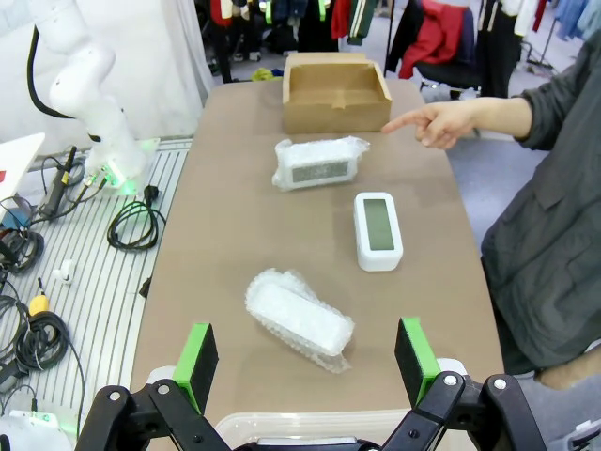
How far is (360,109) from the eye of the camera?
2.372ft

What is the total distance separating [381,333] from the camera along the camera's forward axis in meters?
0.51

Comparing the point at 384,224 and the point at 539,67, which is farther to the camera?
the point at 539,67

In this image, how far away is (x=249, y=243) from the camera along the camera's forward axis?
2.010 ft

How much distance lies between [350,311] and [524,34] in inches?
88.19

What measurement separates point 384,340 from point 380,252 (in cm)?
14.0

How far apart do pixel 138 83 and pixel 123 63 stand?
0.16 m

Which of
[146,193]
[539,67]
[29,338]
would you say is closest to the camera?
[29,338]

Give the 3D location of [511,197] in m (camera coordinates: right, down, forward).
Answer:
(1.272, -0.212, 1.802)

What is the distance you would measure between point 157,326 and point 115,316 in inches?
9.24

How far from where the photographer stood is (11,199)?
0.94m

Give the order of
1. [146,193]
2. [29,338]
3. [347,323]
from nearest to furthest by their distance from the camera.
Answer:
1. [347,323]
2. [29,338]
3. [146,193]

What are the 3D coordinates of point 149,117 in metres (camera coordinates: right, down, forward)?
(-0.954, -0.720, 1.920)

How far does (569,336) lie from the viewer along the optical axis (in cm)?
46.2

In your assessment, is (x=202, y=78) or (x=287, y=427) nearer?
(x=287, y=427)

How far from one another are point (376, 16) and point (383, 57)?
1.23 metres

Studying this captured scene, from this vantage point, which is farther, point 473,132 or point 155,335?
point 473,132

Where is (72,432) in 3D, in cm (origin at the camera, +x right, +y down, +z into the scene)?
(-47.7, 41.6, 50.6)

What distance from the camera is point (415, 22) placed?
1909 millimetres

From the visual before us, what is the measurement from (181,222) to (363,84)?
0.60 meters

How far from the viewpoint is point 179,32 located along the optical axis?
5.224ft

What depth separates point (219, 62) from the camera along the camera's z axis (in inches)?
81.37

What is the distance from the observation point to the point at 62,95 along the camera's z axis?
576 mm
